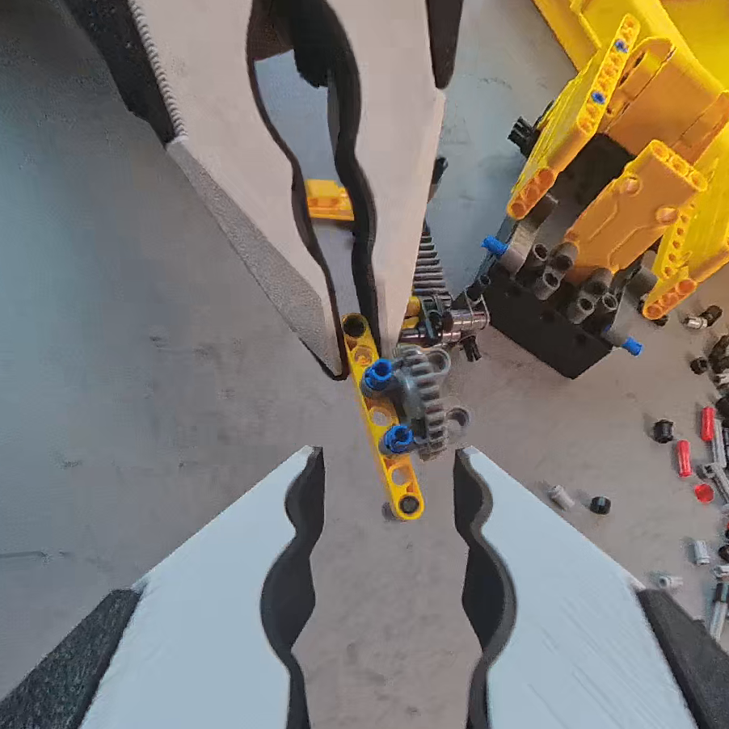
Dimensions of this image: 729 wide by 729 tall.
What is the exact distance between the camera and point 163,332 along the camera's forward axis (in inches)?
8.69

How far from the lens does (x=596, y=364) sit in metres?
0.284

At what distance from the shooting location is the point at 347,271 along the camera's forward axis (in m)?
0.261

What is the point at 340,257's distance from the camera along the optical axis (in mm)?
262

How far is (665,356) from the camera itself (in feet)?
0.993

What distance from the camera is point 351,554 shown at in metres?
0.205

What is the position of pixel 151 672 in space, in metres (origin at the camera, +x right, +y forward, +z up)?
(-0.026, 0.075, -0.038)

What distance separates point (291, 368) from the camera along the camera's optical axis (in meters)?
0.231

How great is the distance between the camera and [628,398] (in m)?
0.282

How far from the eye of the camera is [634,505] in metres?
0.256
